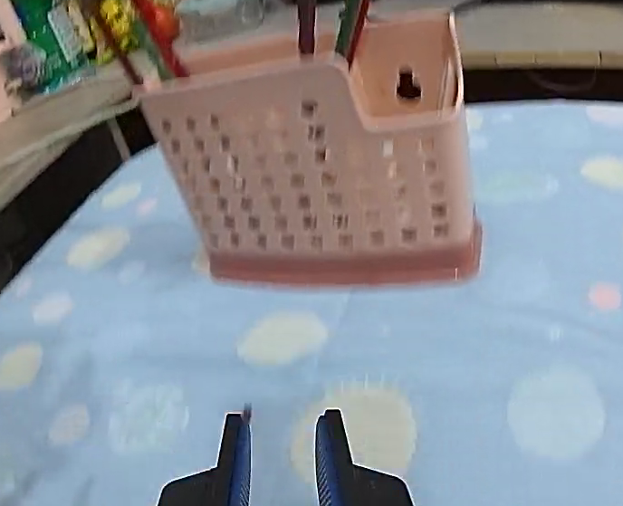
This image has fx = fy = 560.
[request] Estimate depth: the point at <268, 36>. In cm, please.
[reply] I'd estimate 78 cm.
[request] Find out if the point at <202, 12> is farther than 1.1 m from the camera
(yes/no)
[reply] no
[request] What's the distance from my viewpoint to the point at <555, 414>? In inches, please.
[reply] Roughly 9 in.
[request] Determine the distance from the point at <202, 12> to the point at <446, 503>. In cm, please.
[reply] Just about 80 cm.
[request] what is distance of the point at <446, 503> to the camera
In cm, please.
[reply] 22 cm from the camera.
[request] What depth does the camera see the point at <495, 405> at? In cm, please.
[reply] It's about 25 cm away.
